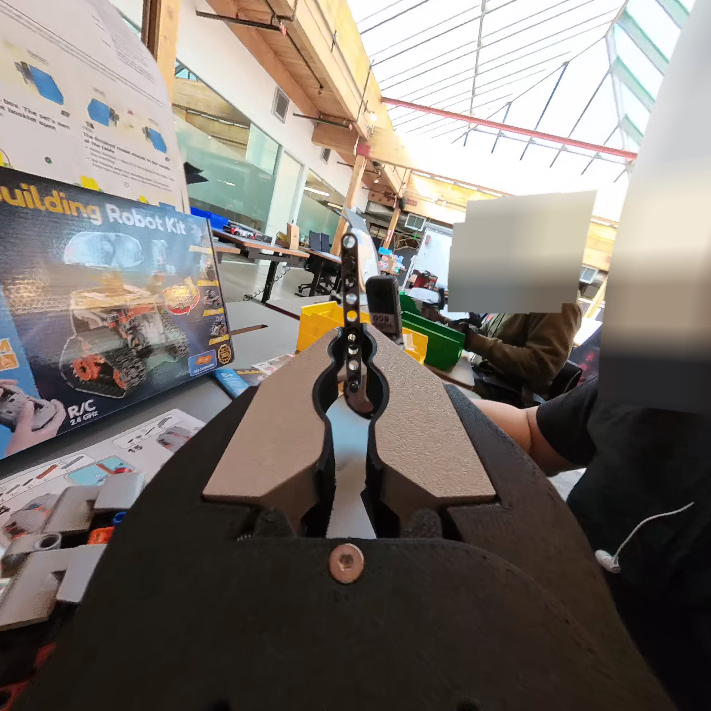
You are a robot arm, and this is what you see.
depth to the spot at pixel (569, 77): 495.9 centimetres
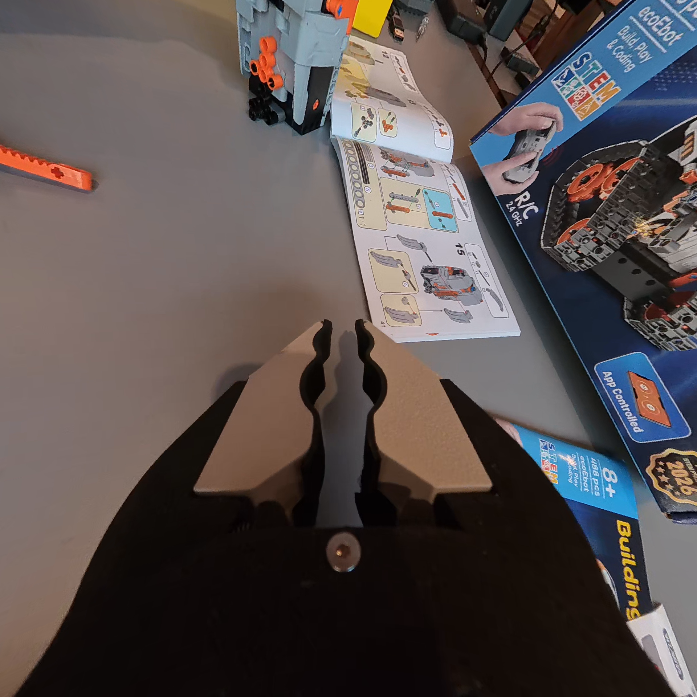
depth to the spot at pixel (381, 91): 28.4 centimetres
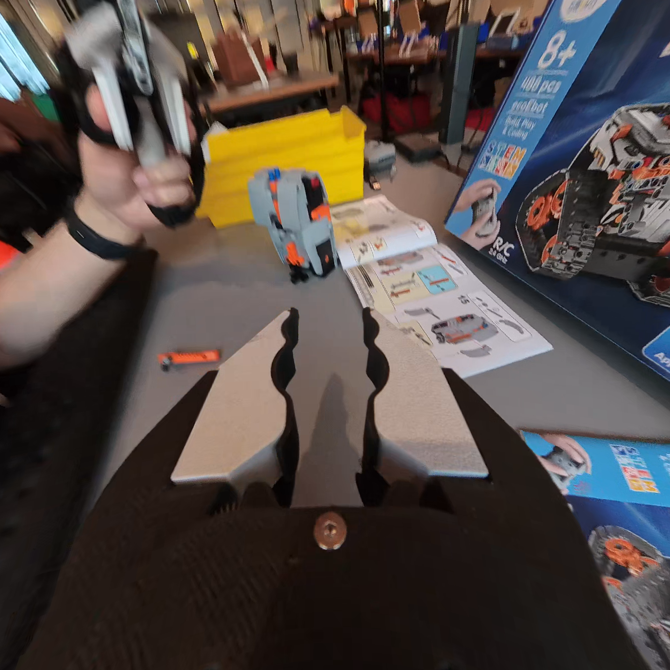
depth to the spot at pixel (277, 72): 204.1 centimetres
